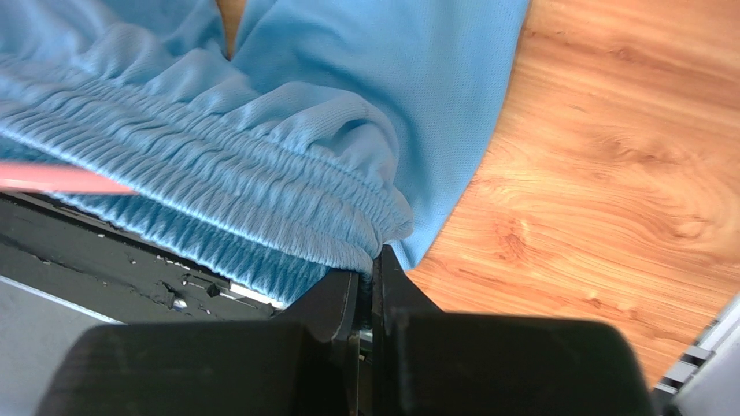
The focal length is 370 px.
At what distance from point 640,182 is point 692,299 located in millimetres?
106

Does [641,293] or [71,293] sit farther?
[71,293]

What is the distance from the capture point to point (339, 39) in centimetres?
25.0

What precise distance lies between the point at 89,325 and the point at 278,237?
49.4 cm

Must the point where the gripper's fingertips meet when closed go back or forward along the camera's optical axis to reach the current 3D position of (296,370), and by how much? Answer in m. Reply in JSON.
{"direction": "back", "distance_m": 0.112}

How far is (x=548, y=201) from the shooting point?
0.274 m

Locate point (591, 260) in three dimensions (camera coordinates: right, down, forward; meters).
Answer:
(0.173, 0.042, 0.283)

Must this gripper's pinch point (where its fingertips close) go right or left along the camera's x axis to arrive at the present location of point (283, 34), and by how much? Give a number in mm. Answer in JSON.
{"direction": "left", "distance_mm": 56}

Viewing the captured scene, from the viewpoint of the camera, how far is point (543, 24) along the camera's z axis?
23.1 centimetres

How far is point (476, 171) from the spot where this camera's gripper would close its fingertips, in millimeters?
159

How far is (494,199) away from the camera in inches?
11.13

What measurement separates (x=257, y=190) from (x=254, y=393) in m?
0.104

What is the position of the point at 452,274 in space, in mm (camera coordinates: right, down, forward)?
(74, 58, 318)

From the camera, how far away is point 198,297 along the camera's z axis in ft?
1.316

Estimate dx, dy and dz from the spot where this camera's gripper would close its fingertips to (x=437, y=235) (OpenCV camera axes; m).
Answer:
(0.060, 0.007, 0.157)

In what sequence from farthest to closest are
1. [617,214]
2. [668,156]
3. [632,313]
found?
1. [632,313]
2. [617,214]
3. [668,156]

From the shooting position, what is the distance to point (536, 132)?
0.257m

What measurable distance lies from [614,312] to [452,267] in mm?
132

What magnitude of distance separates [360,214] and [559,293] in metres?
0.243

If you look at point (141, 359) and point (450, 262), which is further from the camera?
point (450, 262)

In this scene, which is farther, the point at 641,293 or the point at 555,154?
the point at 641,293

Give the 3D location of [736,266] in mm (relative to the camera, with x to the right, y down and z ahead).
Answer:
(261, 42, 260)

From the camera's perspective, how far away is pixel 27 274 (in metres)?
0.452

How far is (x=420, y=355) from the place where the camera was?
32 millimetres

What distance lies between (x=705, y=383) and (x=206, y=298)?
481 mm

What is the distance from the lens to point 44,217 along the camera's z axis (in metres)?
0.412

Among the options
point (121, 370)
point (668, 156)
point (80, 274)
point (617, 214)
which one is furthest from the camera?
point (80, 274)
